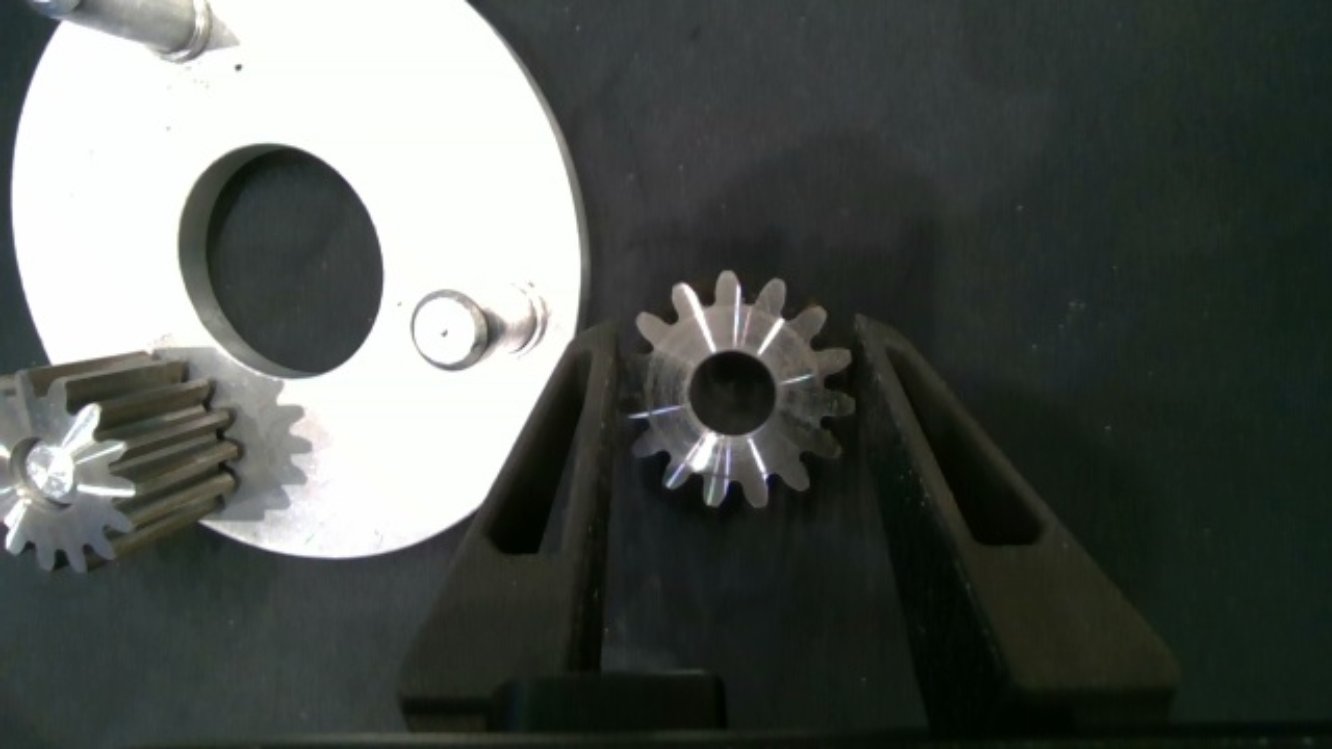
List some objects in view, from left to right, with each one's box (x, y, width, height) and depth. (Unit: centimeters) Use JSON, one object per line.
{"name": "silver metal gear", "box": [0, 354, 239, 218], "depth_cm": 13.0}
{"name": "round silver metal plate", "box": [12, 0, 573, 558], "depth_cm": 13.6}
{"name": "silver metal gear", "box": [631, 270, 224, 238], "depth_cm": 12.0}

